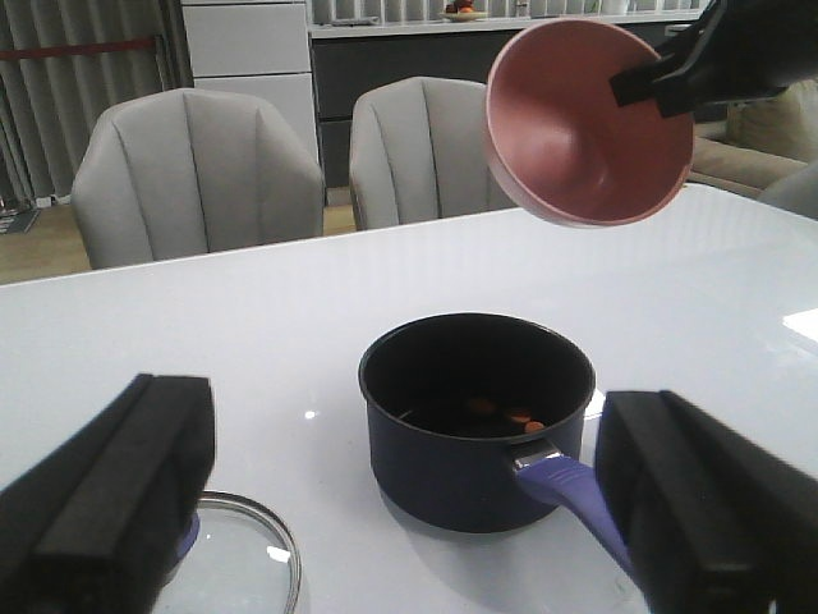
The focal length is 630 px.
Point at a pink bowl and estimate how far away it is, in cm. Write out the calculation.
Position in the image: (578, 159)
Endpoints: (487, 121), (692, 121)
Size in pixels = 692 - 487 = 205 px
True size ≈ 12.2 cm
Depth = focal length * true size / size in pixels = 630 * 12.2 / 205 = 37.5 cm
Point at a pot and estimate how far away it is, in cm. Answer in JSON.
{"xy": [478, 397], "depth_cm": 54.2}
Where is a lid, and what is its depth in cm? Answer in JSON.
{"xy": [243, 563], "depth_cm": 40.9}
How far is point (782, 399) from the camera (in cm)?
55.1
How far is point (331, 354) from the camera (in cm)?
64.2
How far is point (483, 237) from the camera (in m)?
0.938
